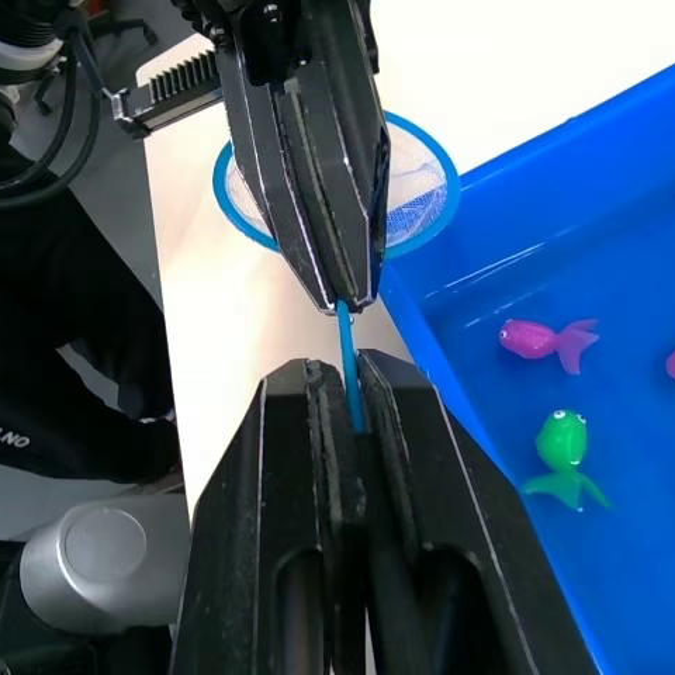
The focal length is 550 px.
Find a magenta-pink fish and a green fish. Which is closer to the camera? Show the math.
Magenta-pink fish: at (526, 338), depth ≈ 23.9 cm
Green fish: at (563, 435), depth ≈ 20.9 cm
Depths: 20.9 < 23.9
Closer: green fish
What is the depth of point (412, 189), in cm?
16.0
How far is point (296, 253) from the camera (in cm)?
11.0
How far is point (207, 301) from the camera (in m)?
0.389
